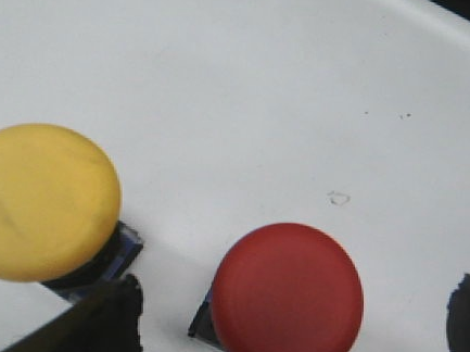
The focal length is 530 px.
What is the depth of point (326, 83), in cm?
23.9
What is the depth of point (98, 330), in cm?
9.3
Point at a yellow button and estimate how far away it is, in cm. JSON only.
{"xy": [37, 191], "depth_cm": 12.5}
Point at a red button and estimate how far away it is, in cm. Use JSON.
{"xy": [286, 305], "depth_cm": 13.0}
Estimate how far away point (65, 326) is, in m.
0.089
